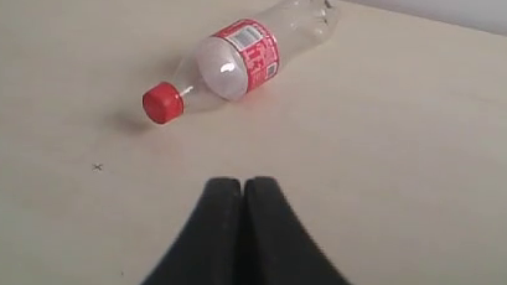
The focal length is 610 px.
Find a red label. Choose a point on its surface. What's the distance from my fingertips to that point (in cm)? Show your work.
Where the fingertips would meet: at (246, 224), depth ≈ 12.0 cm
Red label: at (253, 40), depth ≈ 54.4 cm
Forward = object depth − fingertip depth = 54.4 − 12.0 = 42.4 cm
Right of the fingertips ≈ 1.2 cm
Down from the fingertips ≈ -4.5 cm
Total distance = √(forward² + right² + down²) = √(42.4² + 1.2² + (-4.5)²) = 42.7 cm
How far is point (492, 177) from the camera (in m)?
0.488
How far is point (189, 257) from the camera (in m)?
0.087
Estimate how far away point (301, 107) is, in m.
0.559
